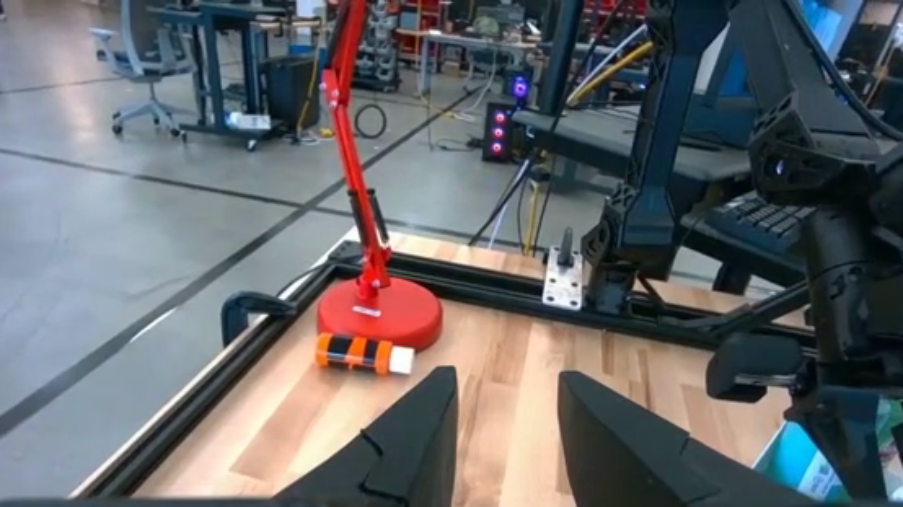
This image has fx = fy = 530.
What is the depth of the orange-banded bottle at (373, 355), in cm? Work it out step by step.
True size ≈ 9.8 cm
Opposite edges: (316, 348), (411, 361)
Apparent size = √((411 − 316)² + (361 − 348)²) = 96 px
Depth = focal length × true size ÷ apparent size = 530 × 9.8 ÷ 96 = 54.1 cm
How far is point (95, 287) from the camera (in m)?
2.11
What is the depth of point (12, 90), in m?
4.31
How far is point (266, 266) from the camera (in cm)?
240.7
